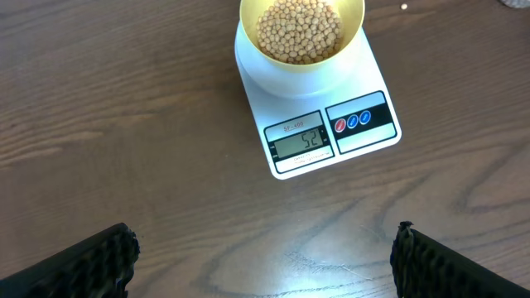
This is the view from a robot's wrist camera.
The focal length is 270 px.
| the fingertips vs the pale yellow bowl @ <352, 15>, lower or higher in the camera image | lower |
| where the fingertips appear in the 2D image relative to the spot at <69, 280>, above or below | above |
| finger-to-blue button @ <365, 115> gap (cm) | 24.3 |
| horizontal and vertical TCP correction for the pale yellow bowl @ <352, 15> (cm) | 8.6 right / 7.5 up |
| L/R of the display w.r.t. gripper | right |
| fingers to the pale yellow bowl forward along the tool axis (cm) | 23.0 |
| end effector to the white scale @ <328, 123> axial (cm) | 21.3 |
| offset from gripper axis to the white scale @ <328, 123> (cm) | 6.9 right / 3.5 down |
